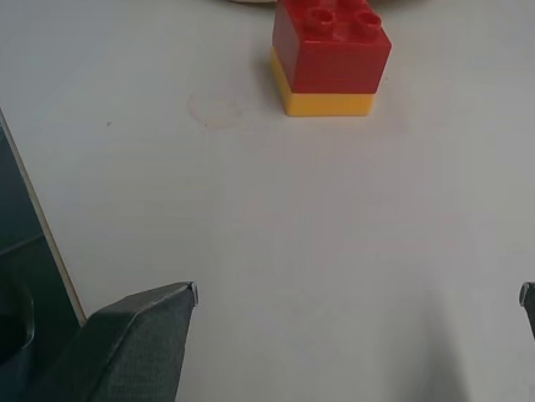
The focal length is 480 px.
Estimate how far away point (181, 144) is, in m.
0.165
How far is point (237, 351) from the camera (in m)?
0.121
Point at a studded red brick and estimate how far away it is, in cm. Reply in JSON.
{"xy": [330, 50], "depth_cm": 16.4}
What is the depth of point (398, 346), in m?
0.132
